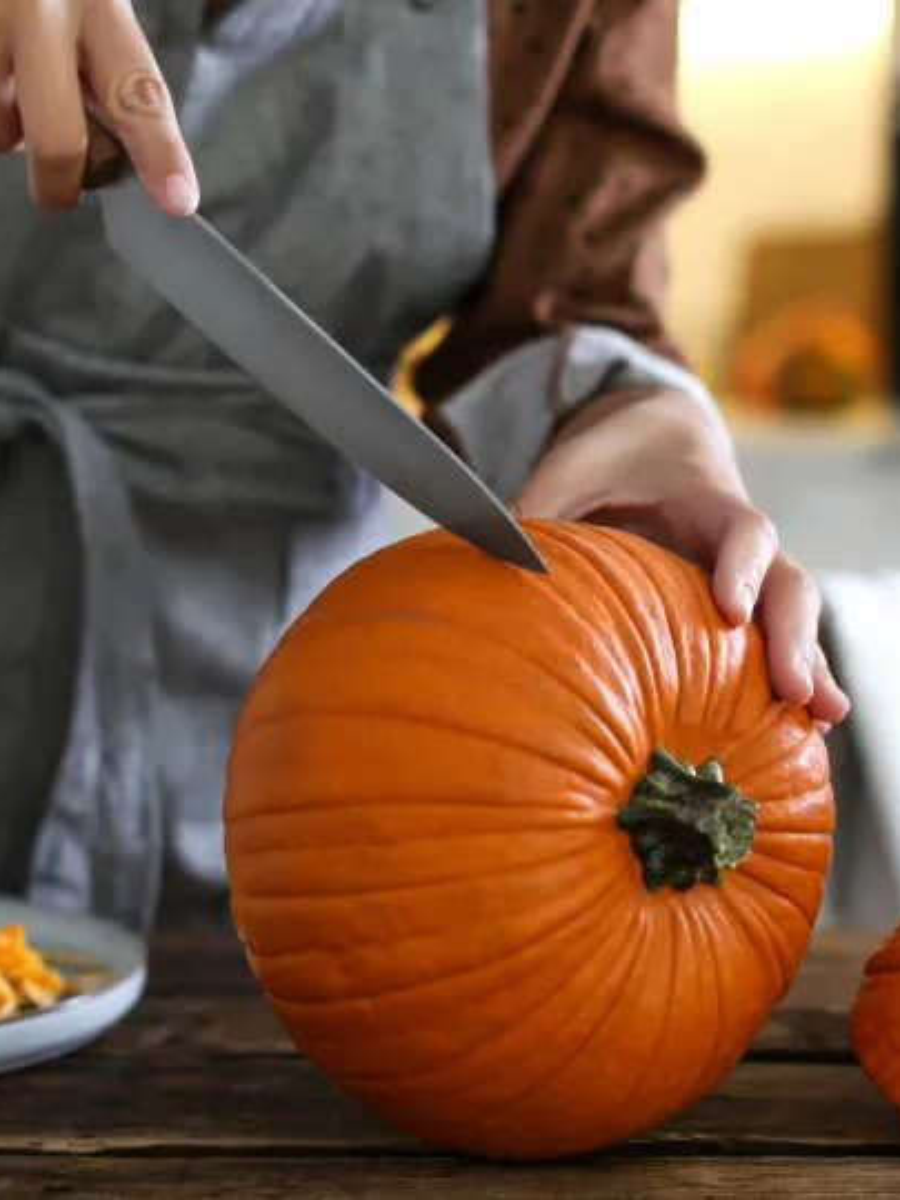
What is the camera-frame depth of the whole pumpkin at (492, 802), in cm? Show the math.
Edge pixels: (536, 521), (536, 1159)
Real span across the line of sight ≈ 20.7 cm
Span in the image = 1159 − 521 = 638 px
Focal length ≈ 2120 px
Depth = focal length × real span ÷ span in the image = 2120 × 20.7 ÷ 638 = 68.8 cm
